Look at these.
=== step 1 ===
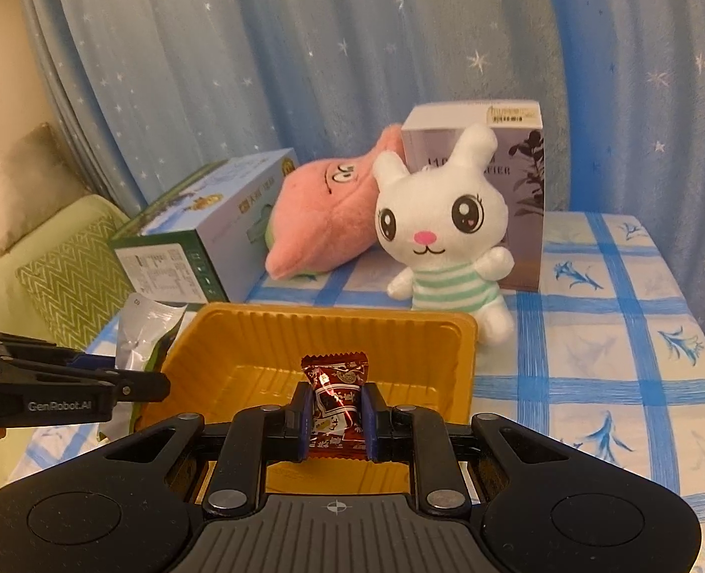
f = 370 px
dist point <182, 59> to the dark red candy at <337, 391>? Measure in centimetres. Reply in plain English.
Taking depth into account, point <182, 59> and the dark red candy at <337, 391> are 84.4 centimetres apart.
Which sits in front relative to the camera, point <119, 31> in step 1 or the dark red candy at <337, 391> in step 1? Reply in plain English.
Of the dark red candy at <337, 391> in step 1 and point <119, 31> in step 1, the one nearer the lens is the dark red candy at <337, 391> in step 1.
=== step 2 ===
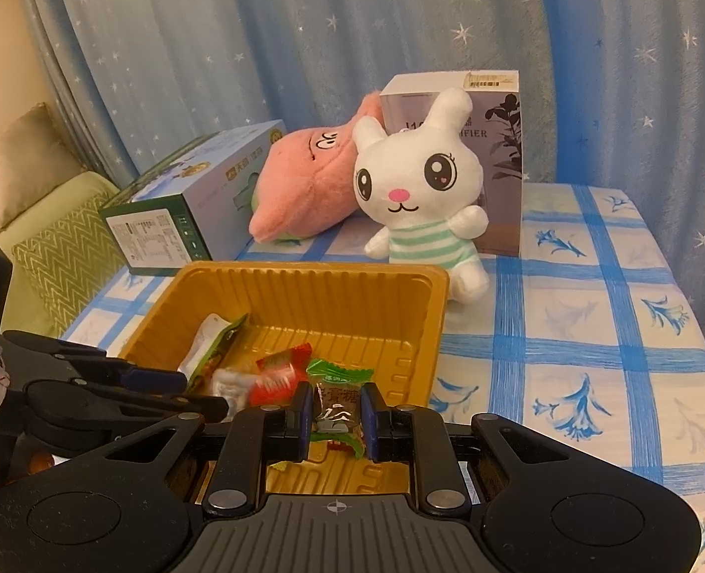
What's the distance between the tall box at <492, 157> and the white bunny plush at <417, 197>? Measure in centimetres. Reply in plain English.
The Euclidean distance from the tall box at <492, 157> to the white bunny plush at <417, 197> measures 9.8 centimetres.
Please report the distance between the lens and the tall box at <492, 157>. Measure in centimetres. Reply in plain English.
The tall box at <492, 157> has a depth from the camera of 32.1 centimetres.
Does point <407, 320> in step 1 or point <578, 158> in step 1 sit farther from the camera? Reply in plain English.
As for point <407, 320> in step 1 and point <578, 158> in step 1, the farther away is point <578, 158> in step 1.
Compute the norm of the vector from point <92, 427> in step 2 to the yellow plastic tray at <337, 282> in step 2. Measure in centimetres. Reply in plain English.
The distance of point <92, 427> in step 2 from the yellow plastic tray at <337, 282> in step 2 is about 22.7 centimetres.
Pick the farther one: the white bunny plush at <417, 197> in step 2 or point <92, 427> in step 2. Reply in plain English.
Given the white bunny plush at <417, 197> in step 2 and point <92, 427> in step 2, the farther one from the lens is the white bunny plush at <417, 197> in step 2.
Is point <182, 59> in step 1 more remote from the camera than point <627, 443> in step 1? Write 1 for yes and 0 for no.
1
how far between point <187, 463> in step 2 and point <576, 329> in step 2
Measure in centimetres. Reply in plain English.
As the crow flies, point <187, 463> in step 2 to point <576, 329> in step 2 is 32.4 centimetres.
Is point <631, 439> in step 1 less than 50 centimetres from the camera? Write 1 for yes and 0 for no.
1
